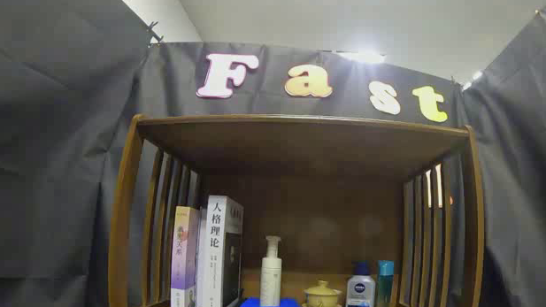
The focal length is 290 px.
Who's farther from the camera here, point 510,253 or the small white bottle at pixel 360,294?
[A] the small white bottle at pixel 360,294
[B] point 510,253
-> B
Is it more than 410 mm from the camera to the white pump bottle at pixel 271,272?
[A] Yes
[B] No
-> A
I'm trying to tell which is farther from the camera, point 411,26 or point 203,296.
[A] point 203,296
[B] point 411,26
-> B
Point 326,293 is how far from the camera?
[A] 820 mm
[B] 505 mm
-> B
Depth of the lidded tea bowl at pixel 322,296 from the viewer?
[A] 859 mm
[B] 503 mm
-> B
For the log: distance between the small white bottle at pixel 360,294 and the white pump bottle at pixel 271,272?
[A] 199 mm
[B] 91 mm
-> A
